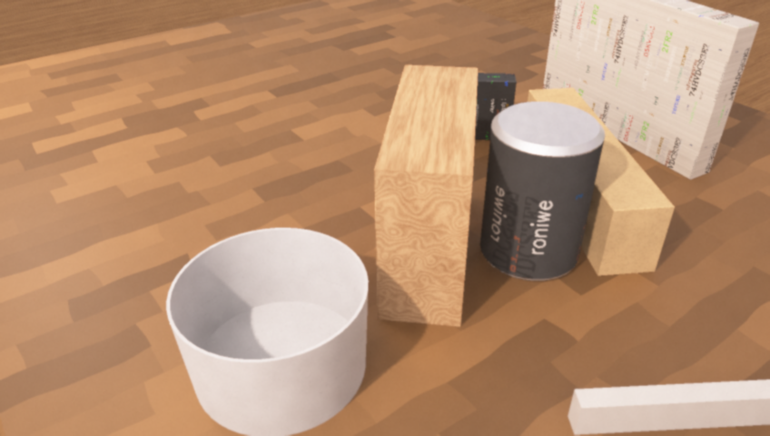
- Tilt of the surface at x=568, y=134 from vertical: 90 degrees
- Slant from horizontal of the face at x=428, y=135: 0 degrees
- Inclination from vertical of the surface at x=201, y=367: 3 degrees
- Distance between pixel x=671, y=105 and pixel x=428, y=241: 311 mm
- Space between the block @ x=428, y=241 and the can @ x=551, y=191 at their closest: 11 mm
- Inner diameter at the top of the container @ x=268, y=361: 109 mm
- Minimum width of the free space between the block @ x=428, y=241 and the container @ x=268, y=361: 16 mm
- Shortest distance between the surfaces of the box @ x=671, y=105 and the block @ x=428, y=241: 189 mm
